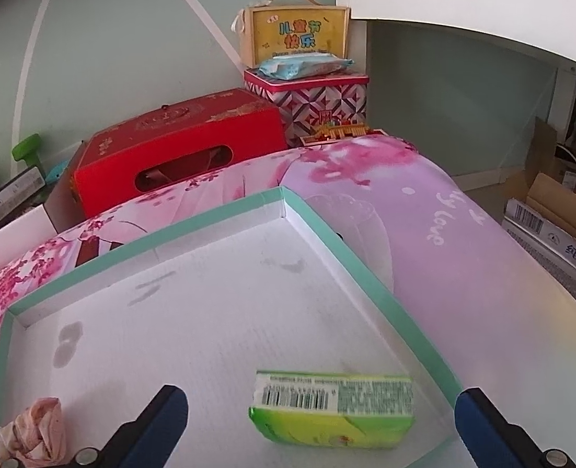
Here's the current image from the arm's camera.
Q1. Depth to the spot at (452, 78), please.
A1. roughly 86.3 cm

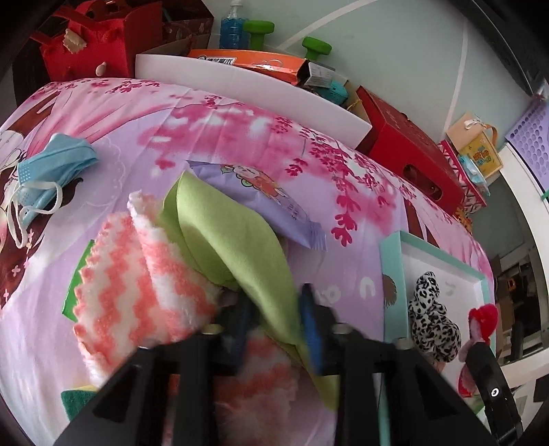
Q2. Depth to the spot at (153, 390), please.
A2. roughly 4.9 cm

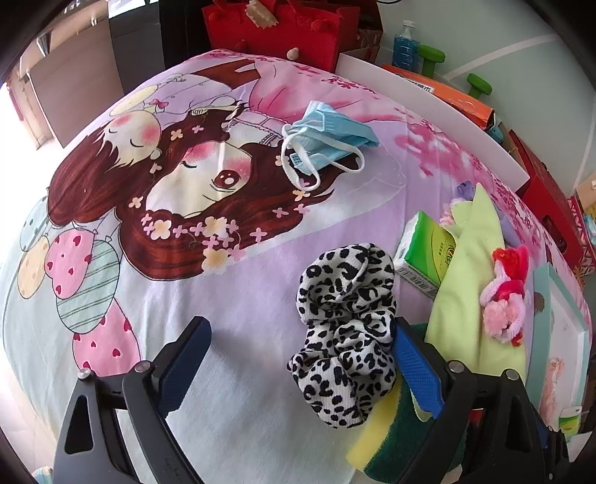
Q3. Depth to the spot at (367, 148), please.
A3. roughly 20.1 cm

